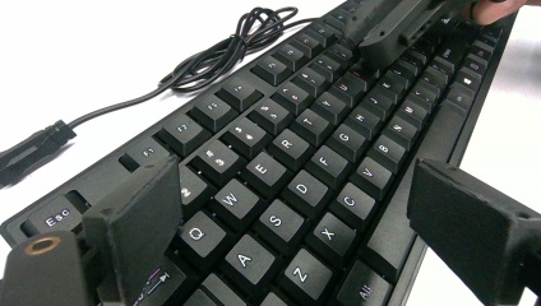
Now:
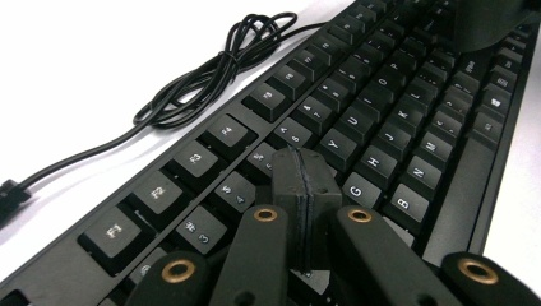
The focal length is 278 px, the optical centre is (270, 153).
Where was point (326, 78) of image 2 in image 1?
[321, 55]
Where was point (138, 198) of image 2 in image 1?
[167, 132]
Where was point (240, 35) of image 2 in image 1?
[248, 23]
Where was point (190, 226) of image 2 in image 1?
[209, 153]
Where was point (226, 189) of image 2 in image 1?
[238, 129]
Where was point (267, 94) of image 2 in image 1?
[272, 64]
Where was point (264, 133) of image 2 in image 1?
[269, 92]
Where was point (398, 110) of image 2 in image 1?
[383, 82]
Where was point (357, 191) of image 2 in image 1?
[346, 138]
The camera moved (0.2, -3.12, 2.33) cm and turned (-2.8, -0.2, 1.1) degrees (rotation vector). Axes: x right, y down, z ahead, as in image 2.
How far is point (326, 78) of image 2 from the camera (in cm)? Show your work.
Match in image 1: (321, 55)
Lens distortion: small
Corrected for the turn = (321, 55) rotated by (2.8, 0.2, -1.1) degrees = (321, 38)
Disparity in y = 38 - 78 = -40 px
Pixels from centre = 38 - 153 = -115 px
Depth = (focal length × move down - pixels from centre × move ahead) / disparity = (278 × (-3.12) - (-115) × 2.33) / (-40) = (-867.36 - (-267.95)) / (-40) = -599.41 / (-40) = 15.0 cm
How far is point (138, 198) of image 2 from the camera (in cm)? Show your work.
Match in image 1: (167, 132)
Lens distortion: small
Corrected for the turn = (167, 132) rotated by (2.8, 0.2, -1.1) degrees = (167, 120)
Disparity in y = 120 - 198 = -78 px
Pixels from centre = 120 - 153 = -33 px
Depth = (focal length × move down - pixels from centre × move ahead) / disparity = (278 × (-3.12) - (-33) × 2.33) / (-78) = (-867.36 - (-76.89)) / (-78) = -790.47 / (-78) = 10.1 cm
